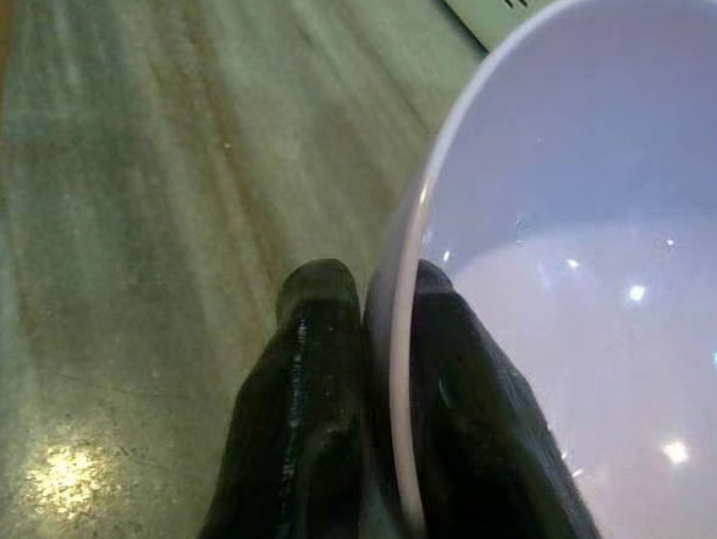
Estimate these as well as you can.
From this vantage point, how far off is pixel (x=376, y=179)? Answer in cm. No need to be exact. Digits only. 15
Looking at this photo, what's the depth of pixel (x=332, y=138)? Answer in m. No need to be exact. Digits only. 0.16
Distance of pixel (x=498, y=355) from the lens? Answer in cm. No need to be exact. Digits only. 7
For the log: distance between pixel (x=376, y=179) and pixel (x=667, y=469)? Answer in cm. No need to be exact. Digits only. 11
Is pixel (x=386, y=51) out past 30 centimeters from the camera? nope
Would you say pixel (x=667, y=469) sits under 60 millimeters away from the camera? nope
